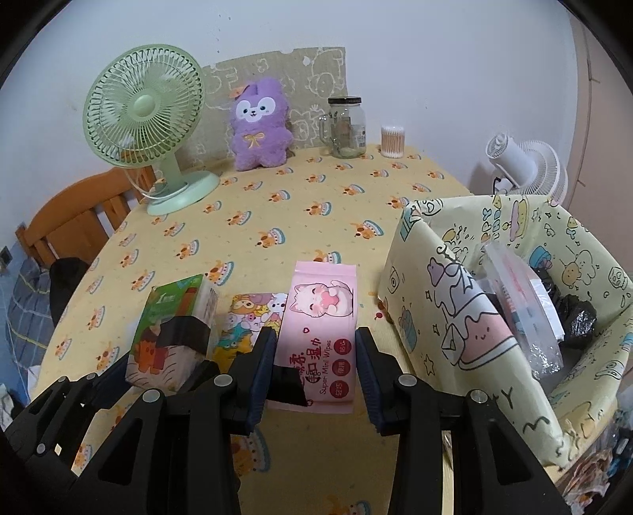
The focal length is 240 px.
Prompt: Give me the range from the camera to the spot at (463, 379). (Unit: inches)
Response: Approximately 3.5 in.

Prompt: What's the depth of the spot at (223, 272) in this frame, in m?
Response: That's 0.255 m.

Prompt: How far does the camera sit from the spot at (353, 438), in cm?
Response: Roughly 12.9 cm from the viewpoint.

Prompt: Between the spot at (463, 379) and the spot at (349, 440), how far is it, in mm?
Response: Straight line: 84 mm.

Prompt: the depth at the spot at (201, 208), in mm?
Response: It's roughly 382 mm from the lens.

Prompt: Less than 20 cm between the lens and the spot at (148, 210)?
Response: No

